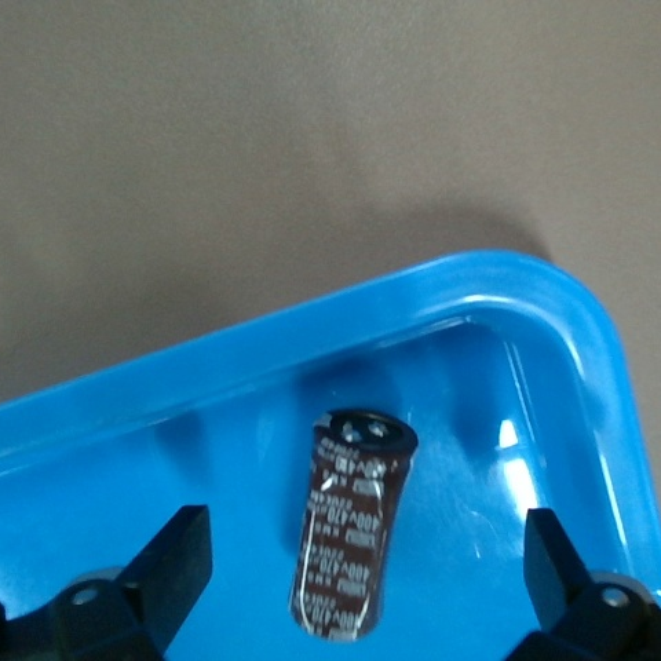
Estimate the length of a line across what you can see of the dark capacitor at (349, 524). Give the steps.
Physical size ≈ 2.4 cm
Edges: (305, 515), (391, 534)
Size in the image = √((391 - 305)² + (534 - 515)²) = 88 px
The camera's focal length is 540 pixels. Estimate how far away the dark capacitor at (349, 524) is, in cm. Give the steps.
Distance from the camera = focal length × physical size / size in the image = 540 × 2.4 / 88 = 14.7 cm
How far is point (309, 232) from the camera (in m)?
0.15
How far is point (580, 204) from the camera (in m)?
0.15
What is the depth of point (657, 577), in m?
0.15
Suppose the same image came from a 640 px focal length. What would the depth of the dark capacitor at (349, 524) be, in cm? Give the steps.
Distance from the camera = focal length × physical size / size in the image = 640 × 2.4 / 88 = 17.5 cm
